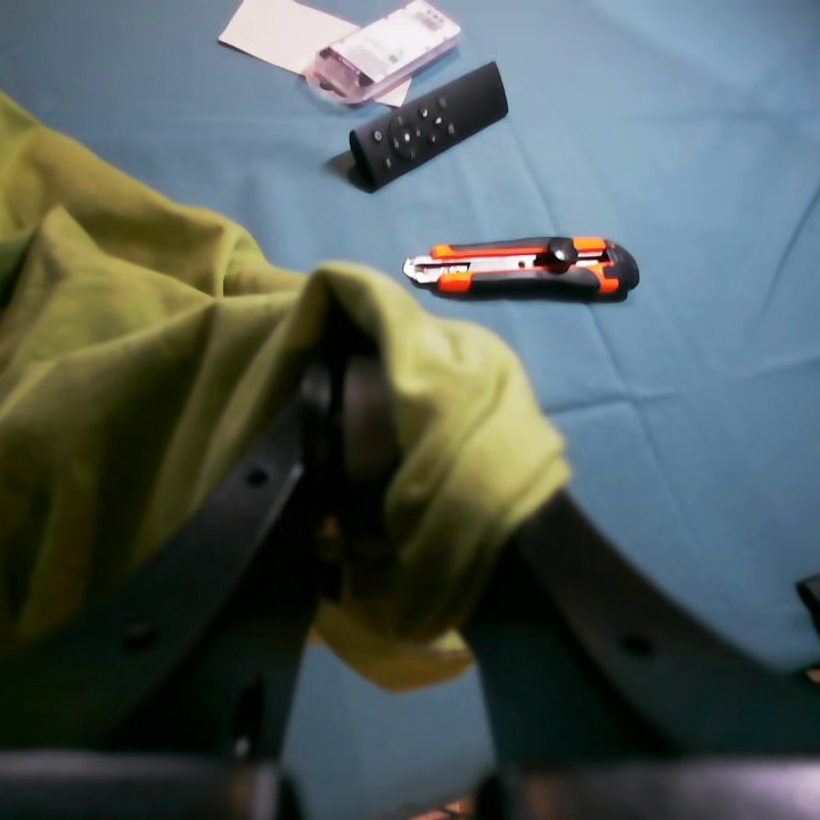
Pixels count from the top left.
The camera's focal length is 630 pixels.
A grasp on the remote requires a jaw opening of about 1.5 inches.
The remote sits 17.2 inches from the camera.
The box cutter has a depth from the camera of 16.0 inches.
